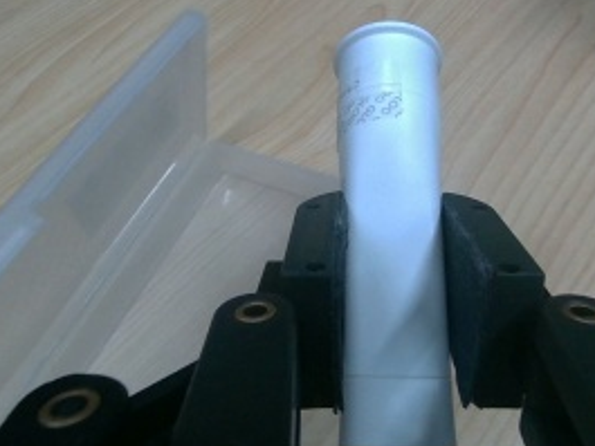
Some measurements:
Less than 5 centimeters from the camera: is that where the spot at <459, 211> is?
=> No.
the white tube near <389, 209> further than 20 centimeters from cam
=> No.
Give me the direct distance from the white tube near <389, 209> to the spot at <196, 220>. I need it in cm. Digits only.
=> 13.1
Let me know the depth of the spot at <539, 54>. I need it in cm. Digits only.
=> 22.6
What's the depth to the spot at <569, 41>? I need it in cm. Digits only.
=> 22.7
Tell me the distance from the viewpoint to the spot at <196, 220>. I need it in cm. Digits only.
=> 21.0
